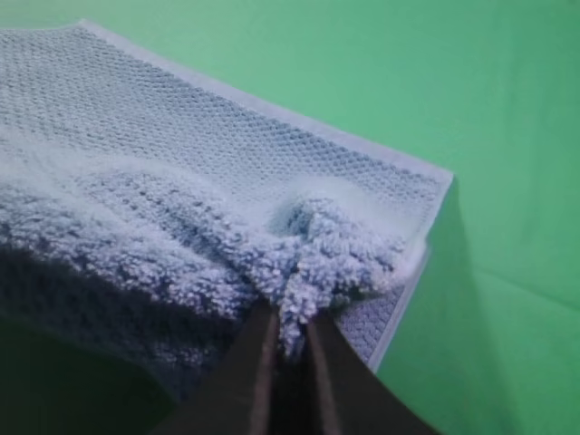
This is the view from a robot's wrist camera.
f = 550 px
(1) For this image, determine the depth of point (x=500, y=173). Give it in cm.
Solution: Close to 46.4 centimetres.
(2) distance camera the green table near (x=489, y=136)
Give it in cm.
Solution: I'd estimate 47.6 centimetres.
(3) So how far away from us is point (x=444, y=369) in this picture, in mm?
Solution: Looks like 410 millimetres.
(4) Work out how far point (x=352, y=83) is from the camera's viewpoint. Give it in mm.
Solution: 494 millimetres from the camera.
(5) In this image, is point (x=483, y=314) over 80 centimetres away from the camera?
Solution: No
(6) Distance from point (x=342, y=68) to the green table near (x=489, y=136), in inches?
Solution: Somewhere around 5.6 inches.
